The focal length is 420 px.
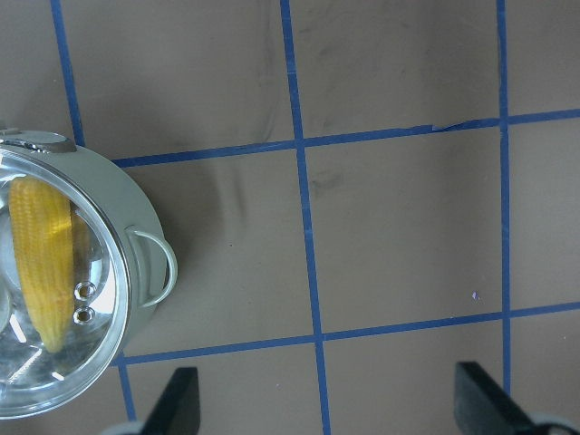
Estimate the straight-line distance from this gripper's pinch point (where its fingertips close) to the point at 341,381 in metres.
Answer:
0.404

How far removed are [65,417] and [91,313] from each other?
21.1 cm

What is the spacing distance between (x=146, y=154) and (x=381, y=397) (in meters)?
0.417

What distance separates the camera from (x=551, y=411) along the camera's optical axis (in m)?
0.553

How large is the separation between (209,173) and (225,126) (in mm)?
56

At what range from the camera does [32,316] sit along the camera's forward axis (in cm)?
40.9

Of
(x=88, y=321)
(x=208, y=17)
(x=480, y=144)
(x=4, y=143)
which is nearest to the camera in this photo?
(x=4, y=143)

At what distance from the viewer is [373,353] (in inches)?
20.74

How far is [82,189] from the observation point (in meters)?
0.345

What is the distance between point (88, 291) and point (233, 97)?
0.836 ft

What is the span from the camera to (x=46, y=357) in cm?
41.7

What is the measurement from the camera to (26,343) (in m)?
0.423

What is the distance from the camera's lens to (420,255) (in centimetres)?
50.6

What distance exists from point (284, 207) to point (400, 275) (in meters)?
0.165

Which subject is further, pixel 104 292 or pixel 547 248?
pixel 547 248

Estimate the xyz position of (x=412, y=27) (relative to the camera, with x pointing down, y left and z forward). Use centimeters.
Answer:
(-20.5, -12.9, 45.9)

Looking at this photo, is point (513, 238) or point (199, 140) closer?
point (199, 140)

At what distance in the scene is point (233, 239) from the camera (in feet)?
1.616

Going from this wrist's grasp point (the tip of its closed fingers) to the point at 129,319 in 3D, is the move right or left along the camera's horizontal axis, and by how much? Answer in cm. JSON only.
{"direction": "left", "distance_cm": 15.5}

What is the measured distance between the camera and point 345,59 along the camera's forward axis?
1.514ft

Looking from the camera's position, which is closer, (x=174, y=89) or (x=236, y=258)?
(x=174, y=89)

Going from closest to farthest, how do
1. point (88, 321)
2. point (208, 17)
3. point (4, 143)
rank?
point (4, 143), point (88, 321), point (208, 17)

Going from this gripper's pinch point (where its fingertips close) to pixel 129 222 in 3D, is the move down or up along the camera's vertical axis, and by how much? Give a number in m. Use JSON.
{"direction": "up", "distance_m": 0.053}

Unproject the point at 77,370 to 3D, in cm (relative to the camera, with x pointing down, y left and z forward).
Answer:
(14.6, 20.5, 39.3)

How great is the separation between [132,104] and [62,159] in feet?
0.403

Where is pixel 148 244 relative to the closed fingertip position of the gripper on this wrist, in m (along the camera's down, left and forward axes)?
(-0.033, 0.147, 0.229)

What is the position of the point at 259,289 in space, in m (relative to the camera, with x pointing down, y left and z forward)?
(0.090, 0.043, 0.505)
